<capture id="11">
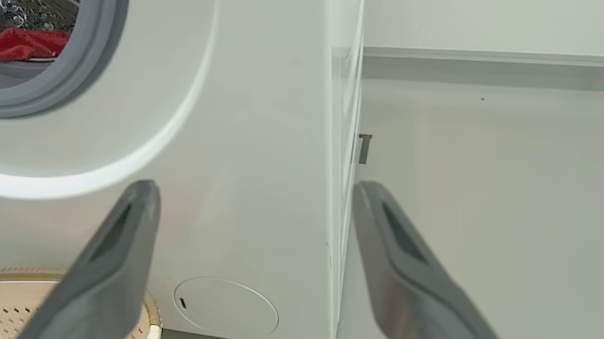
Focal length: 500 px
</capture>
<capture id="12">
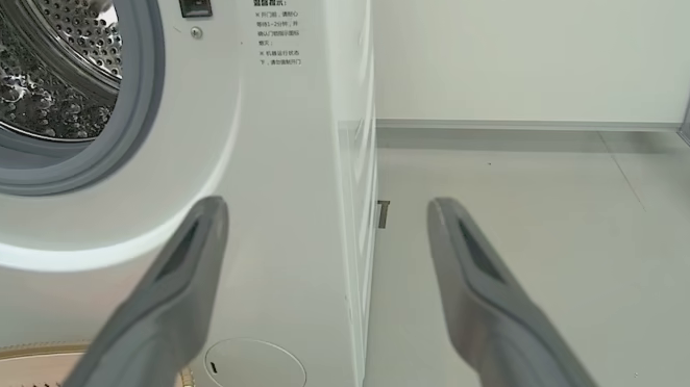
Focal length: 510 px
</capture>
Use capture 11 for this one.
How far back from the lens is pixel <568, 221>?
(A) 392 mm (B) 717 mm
B
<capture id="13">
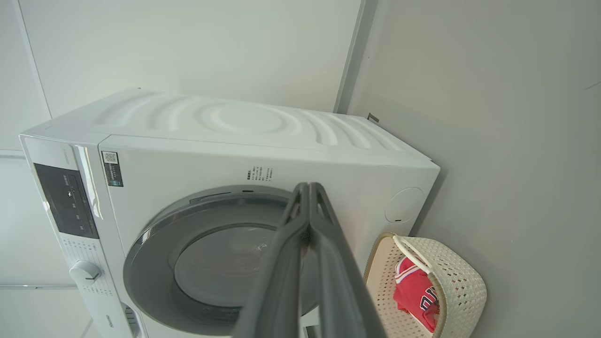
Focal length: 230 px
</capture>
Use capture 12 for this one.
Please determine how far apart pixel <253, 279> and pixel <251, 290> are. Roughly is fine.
15 mm
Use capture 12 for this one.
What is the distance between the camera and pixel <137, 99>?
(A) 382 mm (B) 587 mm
A
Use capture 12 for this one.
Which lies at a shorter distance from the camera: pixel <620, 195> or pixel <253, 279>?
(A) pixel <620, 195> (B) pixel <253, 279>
B
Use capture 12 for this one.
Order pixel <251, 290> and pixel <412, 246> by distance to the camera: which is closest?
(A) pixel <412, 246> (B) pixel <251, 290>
B
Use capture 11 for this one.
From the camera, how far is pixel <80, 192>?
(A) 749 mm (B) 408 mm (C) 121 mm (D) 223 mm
B
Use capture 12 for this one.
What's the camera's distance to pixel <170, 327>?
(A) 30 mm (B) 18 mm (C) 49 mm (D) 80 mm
D
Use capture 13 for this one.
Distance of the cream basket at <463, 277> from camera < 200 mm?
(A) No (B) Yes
A
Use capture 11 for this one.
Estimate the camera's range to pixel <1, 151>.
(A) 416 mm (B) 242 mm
A
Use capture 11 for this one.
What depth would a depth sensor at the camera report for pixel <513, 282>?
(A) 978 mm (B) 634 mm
B
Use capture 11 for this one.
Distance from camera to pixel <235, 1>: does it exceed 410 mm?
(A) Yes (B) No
B
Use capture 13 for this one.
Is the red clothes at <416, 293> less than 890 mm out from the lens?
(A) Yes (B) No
A
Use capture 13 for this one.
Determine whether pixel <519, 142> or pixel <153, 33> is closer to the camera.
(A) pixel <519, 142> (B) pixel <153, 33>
A
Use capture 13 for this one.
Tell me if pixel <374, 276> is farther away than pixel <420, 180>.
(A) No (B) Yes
B
